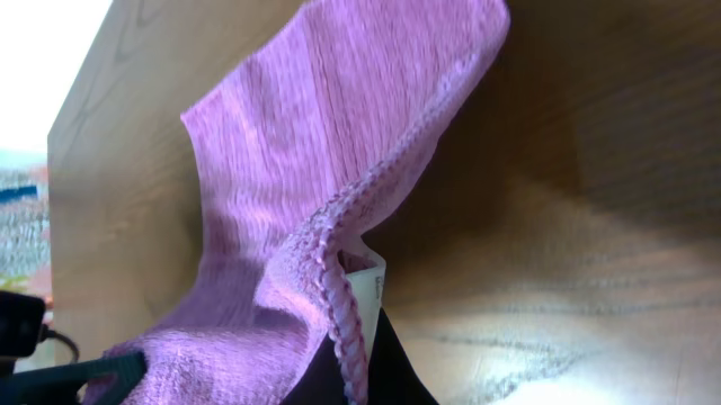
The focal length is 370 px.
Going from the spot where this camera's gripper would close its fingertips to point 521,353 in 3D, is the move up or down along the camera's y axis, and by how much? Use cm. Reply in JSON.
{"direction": "down", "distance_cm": 3.1}

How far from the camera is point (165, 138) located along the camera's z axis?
0.402 m

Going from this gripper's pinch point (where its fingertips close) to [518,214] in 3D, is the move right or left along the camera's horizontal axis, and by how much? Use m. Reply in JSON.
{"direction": "right", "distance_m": 0.070}

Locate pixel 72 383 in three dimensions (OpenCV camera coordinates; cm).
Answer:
(-17.4, 11.2, 22.1)

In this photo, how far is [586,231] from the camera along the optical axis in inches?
5.55

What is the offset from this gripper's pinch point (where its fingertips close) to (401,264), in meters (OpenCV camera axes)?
(0.024, 0.000, 0.102)

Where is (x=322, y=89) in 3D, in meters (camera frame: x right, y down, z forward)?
(-0.022, -0.070, 0.230)

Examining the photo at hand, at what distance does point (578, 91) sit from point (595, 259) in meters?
0.066

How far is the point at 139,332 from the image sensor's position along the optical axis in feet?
1.455

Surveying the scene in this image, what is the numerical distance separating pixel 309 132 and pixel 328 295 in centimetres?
17.3

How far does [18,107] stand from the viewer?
0.766 meters

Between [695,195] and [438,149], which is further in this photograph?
[438,149]

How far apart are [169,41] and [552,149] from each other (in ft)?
1.353

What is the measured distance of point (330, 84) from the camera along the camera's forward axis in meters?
0.226

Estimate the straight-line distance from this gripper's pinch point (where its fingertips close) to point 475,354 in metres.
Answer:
0.099

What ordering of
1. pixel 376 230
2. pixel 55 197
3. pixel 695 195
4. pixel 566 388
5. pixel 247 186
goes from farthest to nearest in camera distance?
pixel 55 197 > pixel 247 186 > pixel 376 230 > pixel 566 388 > pixel 695 195

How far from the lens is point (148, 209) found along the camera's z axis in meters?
0.429

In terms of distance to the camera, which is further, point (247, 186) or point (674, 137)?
point (247, 186)

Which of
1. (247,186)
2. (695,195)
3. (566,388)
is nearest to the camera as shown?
(695,195)

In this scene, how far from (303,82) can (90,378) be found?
228 mm

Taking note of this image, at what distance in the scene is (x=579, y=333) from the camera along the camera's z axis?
0.142 m

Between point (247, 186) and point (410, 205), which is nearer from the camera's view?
point (410, 205)

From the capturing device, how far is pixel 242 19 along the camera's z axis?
30.5 cm

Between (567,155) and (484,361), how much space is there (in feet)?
0.319

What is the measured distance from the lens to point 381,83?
202 mm

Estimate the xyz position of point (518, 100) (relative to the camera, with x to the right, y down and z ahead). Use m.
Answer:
(0.070, -0.044, 0.158)
